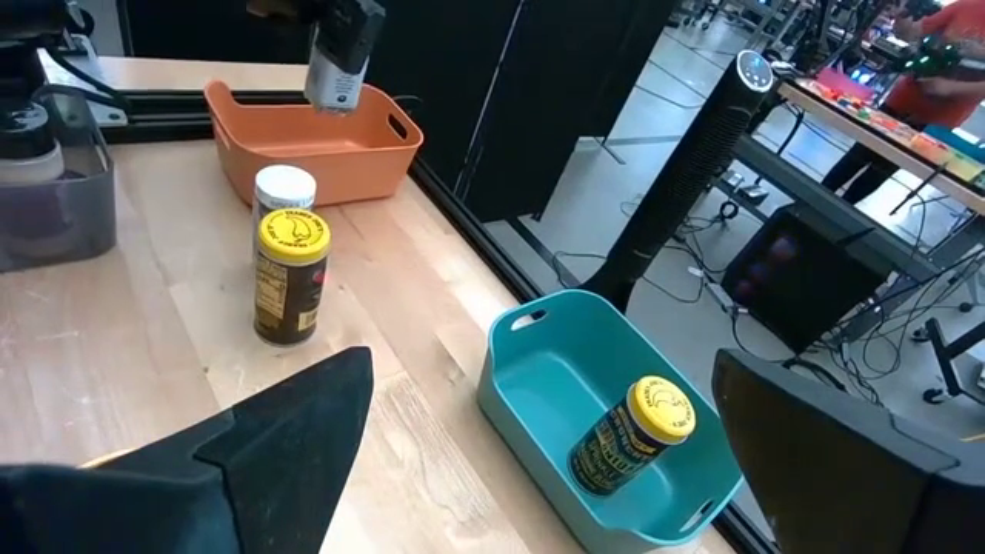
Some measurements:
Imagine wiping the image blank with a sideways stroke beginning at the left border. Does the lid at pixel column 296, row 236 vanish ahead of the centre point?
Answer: yes
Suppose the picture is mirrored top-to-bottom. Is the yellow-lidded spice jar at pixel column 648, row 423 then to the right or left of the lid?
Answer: right
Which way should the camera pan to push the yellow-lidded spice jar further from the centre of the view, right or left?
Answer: left
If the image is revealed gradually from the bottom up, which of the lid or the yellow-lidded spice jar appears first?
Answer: the yellow-lidded spice jar
